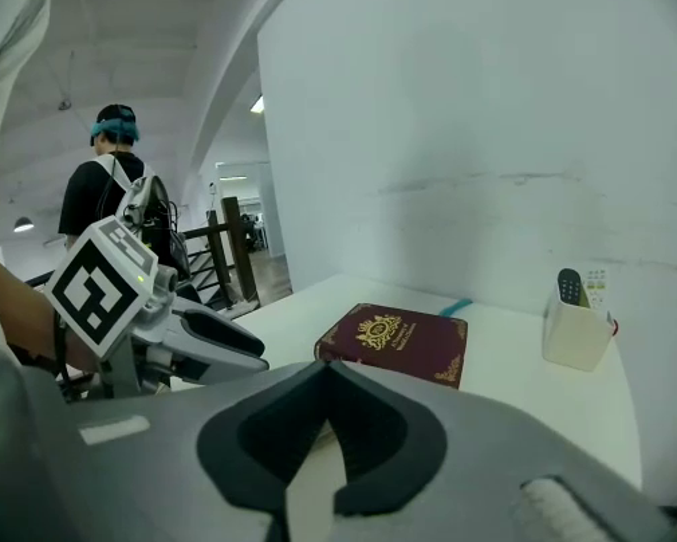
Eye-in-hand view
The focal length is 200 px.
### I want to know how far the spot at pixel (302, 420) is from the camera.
Its depth is about 8.2 cm.

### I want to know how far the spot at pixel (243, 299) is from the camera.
Its depth is about 206.6 cm.

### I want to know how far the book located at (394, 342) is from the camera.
Its depth is about 29.6 cm.

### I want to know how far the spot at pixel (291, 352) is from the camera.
Its depth is about 37.0 cm.

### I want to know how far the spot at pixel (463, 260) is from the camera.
Its depth is about 43.2 cm.

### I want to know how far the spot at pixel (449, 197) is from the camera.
Its depth is about 41.2 cm.

